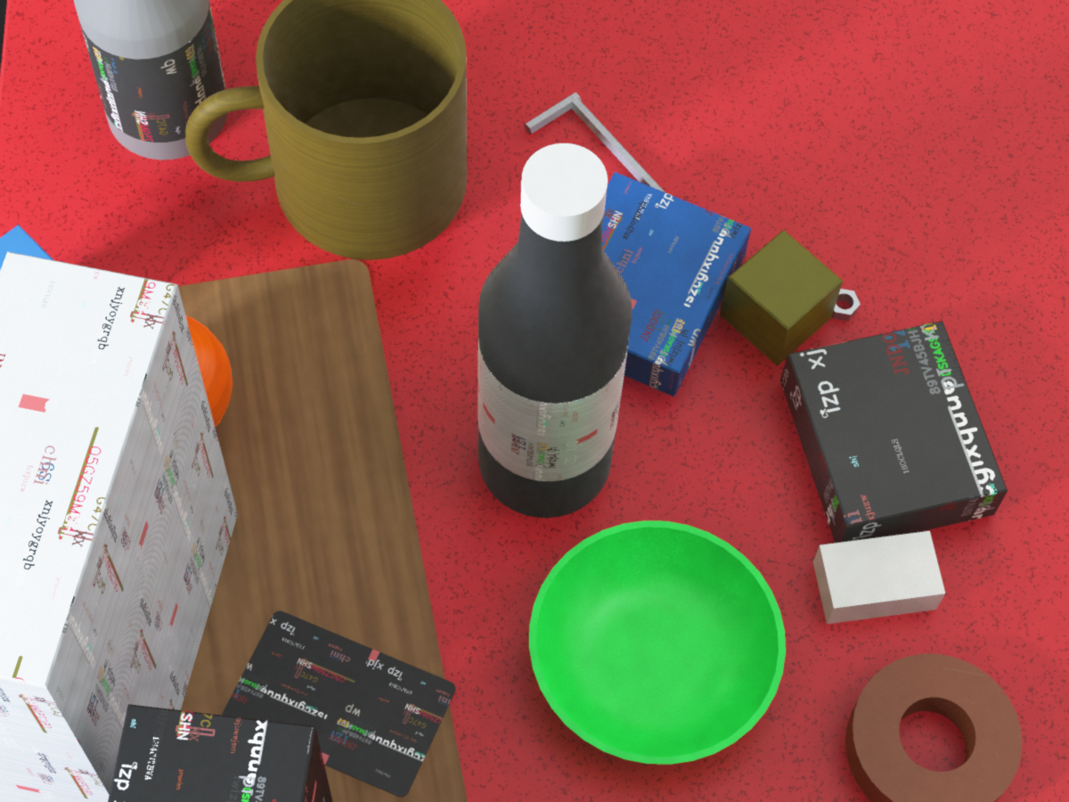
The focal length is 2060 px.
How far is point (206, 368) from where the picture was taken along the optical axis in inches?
34.89

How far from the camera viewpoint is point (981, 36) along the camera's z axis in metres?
1.04

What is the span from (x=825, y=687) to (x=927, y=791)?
6.5cm

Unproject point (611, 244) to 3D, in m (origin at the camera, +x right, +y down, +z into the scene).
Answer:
(0.035, -0.072, 0.948)

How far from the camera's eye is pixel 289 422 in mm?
930

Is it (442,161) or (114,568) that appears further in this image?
(442,161)

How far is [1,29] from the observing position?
1.97 metres

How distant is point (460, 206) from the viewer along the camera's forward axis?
98.3 cm

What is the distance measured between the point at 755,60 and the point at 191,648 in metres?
0.41

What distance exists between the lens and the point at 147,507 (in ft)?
2.44

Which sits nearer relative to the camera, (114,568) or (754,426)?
(114,568)

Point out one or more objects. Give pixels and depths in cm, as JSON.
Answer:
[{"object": "mug", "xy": [359, 95], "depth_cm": 100.3}]

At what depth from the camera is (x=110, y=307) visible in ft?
2.36

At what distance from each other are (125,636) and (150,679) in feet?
0.19

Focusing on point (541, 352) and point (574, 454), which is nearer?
point (541, 352)

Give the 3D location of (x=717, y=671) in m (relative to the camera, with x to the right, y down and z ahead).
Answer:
(0.078, 0.115, 0.880)

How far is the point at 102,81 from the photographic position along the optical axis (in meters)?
0.95

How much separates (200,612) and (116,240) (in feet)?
0.66
